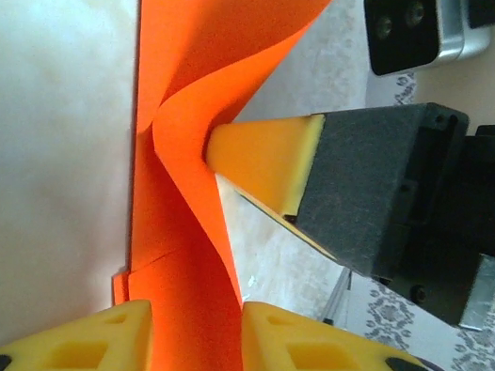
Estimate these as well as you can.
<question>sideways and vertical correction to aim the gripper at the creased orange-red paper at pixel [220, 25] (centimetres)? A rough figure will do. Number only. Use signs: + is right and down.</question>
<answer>(1, -7)</answer>
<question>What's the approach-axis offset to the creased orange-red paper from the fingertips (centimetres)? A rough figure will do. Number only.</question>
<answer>6</answer>
